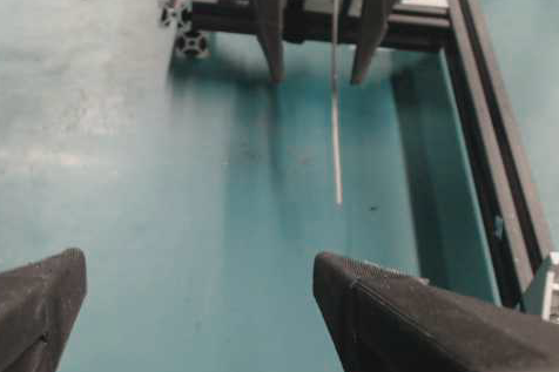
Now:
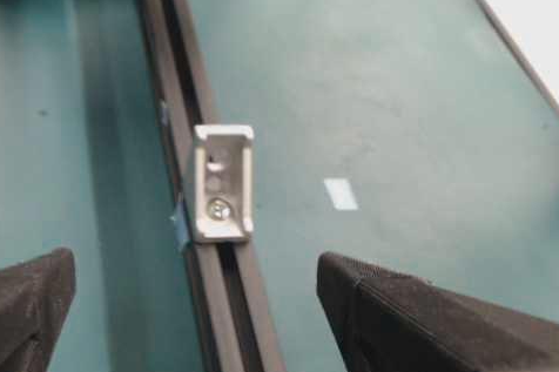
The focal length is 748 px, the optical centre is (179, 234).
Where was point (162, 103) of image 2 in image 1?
[496, 217]
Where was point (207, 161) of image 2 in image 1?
[553, 282]
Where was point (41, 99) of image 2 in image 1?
[370, 194]
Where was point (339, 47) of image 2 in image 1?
out of view
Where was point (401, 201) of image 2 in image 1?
out of view
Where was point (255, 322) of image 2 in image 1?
out of view
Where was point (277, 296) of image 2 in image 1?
out of view
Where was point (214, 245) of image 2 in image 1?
hidden
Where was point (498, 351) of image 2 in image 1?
on the gripper
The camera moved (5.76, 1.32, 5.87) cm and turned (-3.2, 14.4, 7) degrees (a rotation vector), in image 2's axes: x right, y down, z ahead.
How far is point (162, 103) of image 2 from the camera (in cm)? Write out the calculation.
Same point in image 1: (496, 217)
Lens distortion: small
Corrected for the turn = (496, 217) rotated by (3.2, -14.4, -7) degrees = (286, 153)
Parallax in x = 286 - 162 = 124 px
Pixels from centre = 286 - 179 = 107 px
Depth = (focal length × move right - pixels from centre × move ahead) / parallax = (748 × 5.76 - 107 × 5.87) / 124 = (4308.48 - 628.09) / 124 = 3680.39 / 124 = 29.7 cm
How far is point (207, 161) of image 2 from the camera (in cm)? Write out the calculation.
Same point in image 1: (553, 282)
Lens distortion: small
Corrected for the turn = (553, 282) rotated by (3.2, -14.4, -7) degrees = (341, 207)
Parallax in x = 341 - 207 = 134 px
Pixels from centre = 341 - 179 = 162 px
Depth = (focal length × move right - pixels from centre × move ahead) / parallax = (748 × 5.76 - 162 × 5.87) / 134 = (4308.48 - 950.94) / 134 = 3357.54 / 134 = 25.1 cm
